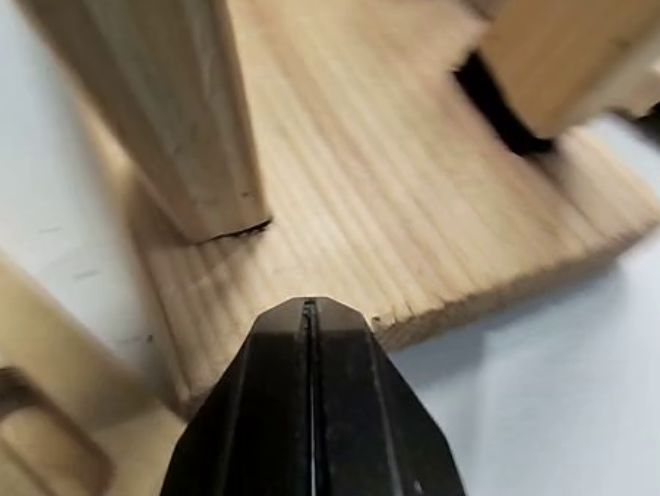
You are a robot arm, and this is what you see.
depth of the spot at <62, 346> 100 mm
Camera-to-spot at <335, 281> range? 109 mm
Is the spot at <492, 416> nearer to the camera than the spot at <476, 161>, or the other way round? The spot at <492, 416>
Is the spot at <574, 325> or is the spot at <230, 117> the farther one from the camera? The spot at <574, 325>
Can you tell how far the spot at <411, 25> is from the camera? 178 mm
How far is the spot at <335, 281> to the spot at <230, 117>? 46 mm
What is the Euclidean distance between the spot at <574, 325> and the spot at <476, 161>? 59 mm
